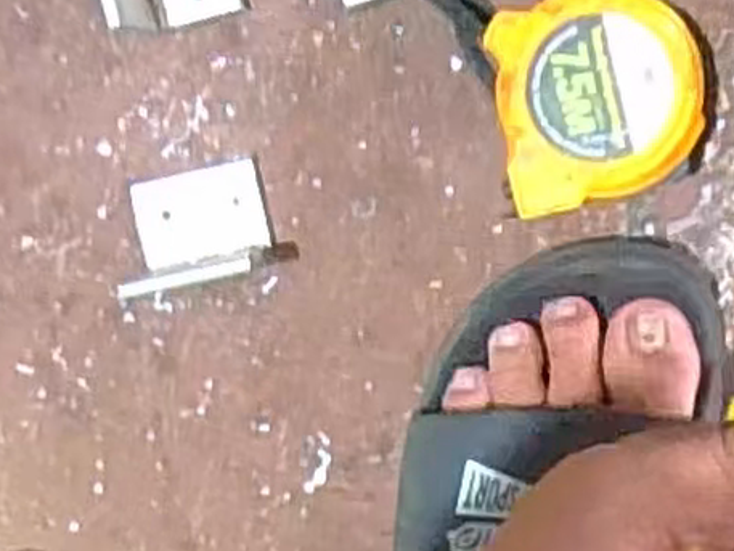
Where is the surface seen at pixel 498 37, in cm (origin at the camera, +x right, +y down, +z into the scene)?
(4.3, -7.8, 38.0)

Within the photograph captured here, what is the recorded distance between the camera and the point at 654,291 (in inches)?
15.74

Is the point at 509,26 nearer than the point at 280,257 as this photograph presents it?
Yes

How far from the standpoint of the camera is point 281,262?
0.438 meters

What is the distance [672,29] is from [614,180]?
5.3 cm

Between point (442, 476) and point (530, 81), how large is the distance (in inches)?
5.32

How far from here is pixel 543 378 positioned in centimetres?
39.7

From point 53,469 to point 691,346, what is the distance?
0.801 ft

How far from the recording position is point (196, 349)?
0.449 meters

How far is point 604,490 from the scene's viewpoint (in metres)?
0.296

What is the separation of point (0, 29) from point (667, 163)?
0.247 metres

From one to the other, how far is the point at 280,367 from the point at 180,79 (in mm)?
112

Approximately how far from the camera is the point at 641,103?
1.228 ft

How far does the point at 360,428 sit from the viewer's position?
17.36 inches

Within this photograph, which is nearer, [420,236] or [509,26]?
[509,26]

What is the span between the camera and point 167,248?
43.6 centimetres

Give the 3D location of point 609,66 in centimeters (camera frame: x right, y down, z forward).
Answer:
(7.9, -6.8, 37.3)

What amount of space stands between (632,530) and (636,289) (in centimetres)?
12.7

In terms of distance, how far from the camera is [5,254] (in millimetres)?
453

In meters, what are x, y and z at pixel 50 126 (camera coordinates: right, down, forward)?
(-0.117, -0.056, 0.446)

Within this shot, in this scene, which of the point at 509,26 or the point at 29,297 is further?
the point at 29,297
